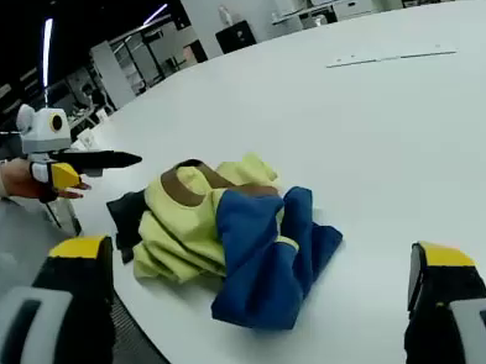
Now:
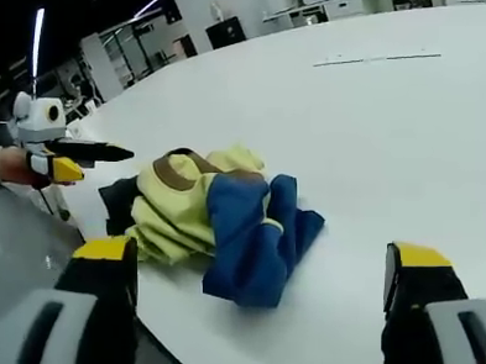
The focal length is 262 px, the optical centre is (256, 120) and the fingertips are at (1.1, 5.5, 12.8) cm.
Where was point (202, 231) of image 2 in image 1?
[211, 250]
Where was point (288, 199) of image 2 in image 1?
[304, 213]
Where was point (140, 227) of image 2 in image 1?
[147, 244]
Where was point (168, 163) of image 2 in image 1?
[176, 176]
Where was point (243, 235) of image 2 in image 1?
[256, 255]
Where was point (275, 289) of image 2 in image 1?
[290, 311]
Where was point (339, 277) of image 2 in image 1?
[358, 293]
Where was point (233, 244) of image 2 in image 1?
[245, 265]
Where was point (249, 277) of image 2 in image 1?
[262, 299]
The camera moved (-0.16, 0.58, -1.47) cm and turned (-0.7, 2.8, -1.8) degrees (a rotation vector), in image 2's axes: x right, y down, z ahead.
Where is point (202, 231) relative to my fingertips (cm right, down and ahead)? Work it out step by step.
Same point in image 1: (211, 250)
Lens distortion: too large to triangulate
Depth ≈ 19.3 cm
Right of the camera ≈ -4.3 cm
Down from the camera ≈ 8.9 cm
Offset = (right, down, depth) - fingertips = (-4.3, 8.9, 19.3) - (1.1, 5.5, 12.8) = (-5.4, 3.4, 6.5) cm
If I closed now, would that point be between the fingertips? no
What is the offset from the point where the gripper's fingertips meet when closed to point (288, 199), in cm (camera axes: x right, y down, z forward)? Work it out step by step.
Same point in image 1: (304, 213)
Lens distortion: too large to triangulate
Depth ≈ 22.2 cm
Right of the camera ≈ 2.8 cm
Down from the camera ≈ 6.9 cm
Offset = (right, down, depth) - fingertips = (2.8, 6.9, 22.2) - (1.1, 5.5, 12.8) = (1.7, 1.4, 9.4) cm
If I closed now, would that point be between the fingertips? no
